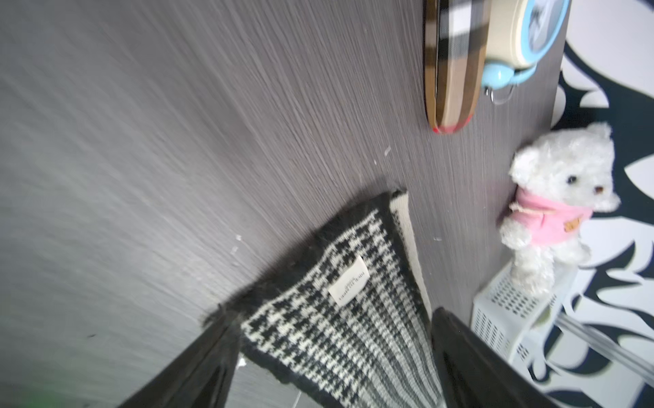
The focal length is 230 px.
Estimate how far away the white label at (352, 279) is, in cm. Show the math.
Physical size ≈ 5.0 cm
Opposite edges: (335, 300), (365, 265)
Size in the image = √((365 − 335)² + (300 − 265)²) = 46 px
Distance from the camera = focal length × physical size ÷ size in the image = 230 × 5.0 ÷ 46 = 25.0 cm
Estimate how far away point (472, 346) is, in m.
0.072
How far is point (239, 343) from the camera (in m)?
0.097
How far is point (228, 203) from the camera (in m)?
0.167
